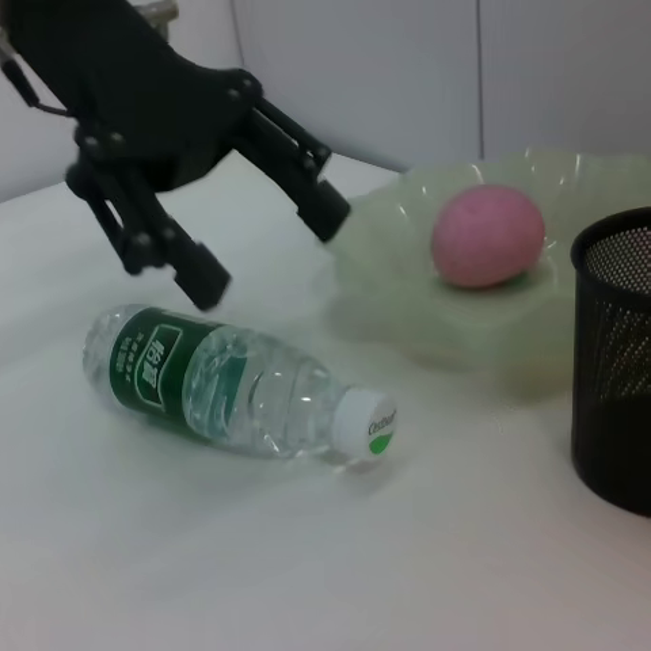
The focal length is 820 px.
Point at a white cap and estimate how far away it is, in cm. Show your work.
Location: (366, 417)
Endpoints: (356, 458), (372, 392)
Size in the image = sqrt((372 - 356)**2 + (458 - 392)**2) = 68 px
Actual size ~ 3.0 cm
Depth = focal length * actual size / size in the image = 820 * 3.0 / 68 = 36.2 cm
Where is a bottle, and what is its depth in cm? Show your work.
Location: (248, 393)
Endpoints: (220, 446), (257, 334)
Size in the image = sqrt((257 - 220)**2 + (446 - 334)**2) = 118 px
Actual size ~ 5.9 cm
Depth = focal length * actual size / size in the image = 820 * 5.9 / 118 = 41.0 cm
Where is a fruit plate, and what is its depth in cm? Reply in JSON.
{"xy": [513, 324], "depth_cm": 38.7}
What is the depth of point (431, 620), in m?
0.32
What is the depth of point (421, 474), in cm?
38.7
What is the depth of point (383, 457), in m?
0.40
